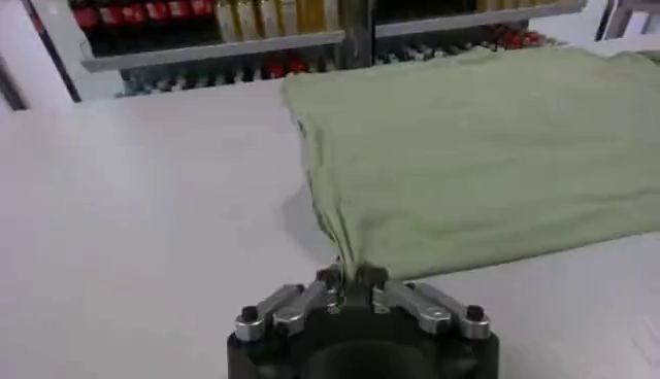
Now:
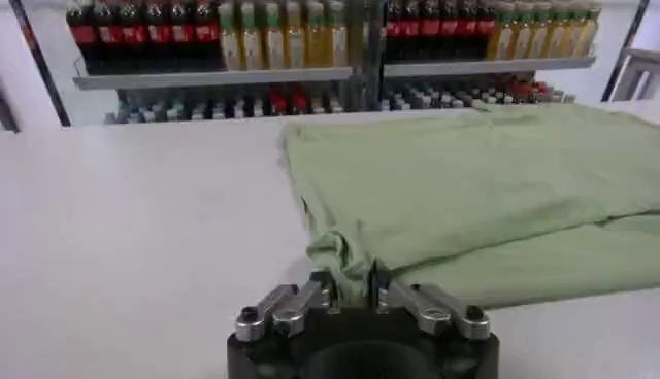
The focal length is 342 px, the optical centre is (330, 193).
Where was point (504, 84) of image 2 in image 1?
[497, 37]
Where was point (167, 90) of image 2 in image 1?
[170, 67]
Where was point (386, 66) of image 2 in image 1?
[377, 27]
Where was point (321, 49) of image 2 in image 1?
[313, 15]
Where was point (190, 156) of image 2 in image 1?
[206, 116]
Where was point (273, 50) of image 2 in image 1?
[268, 19]
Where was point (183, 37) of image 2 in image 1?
[179, 13]
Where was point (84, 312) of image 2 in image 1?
[152, 221]
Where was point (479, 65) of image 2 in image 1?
[469, 18]
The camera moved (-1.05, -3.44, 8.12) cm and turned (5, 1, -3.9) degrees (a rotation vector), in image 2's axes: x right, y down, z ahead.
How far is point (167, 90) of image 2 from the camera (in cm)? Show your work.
Same point in image 1: (170, 67)
Lens distortion: small
Corrected for the turn = (170, 67) rotated by (-5, -1, 3.9) degrees = (175, 89)
Parallax in x = 175 − 167 = 8 px, too small to triangulate
Depth ≈ 130.4 cm
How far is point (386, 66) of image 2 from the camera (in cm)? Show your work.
Same point in image 1: (377, 27)
Lens distortion: small
Corrected for the turn = (377, 27) rotated by (-5, -1, 3.9) degrees = (379, 66)
Parallax in x = 379 − 386 = -7 px, too small to triangulate
Depth ≈ 118.9 cm
